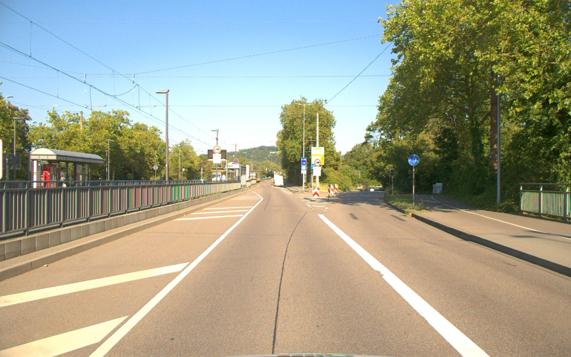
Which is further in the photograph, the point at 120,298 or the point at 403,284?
the point at 403,284

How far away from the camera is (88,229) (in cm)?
1124

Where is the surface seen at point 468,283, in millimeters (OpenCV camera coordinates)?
(2828, 1624, 7603)

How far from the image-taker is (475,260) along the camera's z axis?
9.85 m

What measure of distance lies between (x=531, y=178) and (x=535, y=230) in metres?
8.24

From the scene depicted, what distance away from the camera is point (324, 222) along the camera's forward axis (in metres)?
19.1

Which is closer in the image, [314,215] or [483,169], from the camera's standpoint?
[314,215]

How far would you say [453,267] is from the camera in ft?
29.4

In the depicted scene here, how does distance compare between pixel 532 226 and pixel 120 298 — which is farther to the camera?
pixel 532 226

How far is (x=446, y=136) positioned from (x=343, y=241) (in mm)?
36823

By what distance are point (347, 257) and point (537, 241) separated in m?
5.34

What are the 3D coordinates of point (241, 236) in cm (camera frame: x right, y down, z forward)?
(-136, 161, 1337)

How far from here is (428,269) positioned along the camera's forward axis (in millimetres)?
8627

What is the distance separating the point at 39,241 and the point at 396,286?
6.51 metres

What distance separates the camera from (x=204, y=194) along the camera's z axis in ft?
94.7

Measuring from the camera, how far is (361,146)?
72486mm

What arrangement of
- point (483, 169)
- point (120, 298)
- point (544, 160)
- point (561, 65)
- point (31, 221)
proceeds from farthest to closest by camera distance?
1. point (483, 169)
2. point (544, 160)
3. point (561, 65)
4. point (31, 221)
5. point (120, 298)

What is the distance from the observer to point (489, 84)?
2280cm

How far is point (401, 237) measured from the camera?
14.0 meters

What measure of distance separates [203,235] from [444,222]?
361 inches

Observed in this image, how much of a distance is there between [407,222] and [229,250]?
36.6 feet

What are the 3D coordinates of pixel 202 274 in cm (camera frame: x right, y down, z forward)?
(-145, 155, 794)

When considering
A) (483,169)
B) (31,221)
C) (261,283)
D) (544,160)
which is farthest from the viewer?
(483,169)
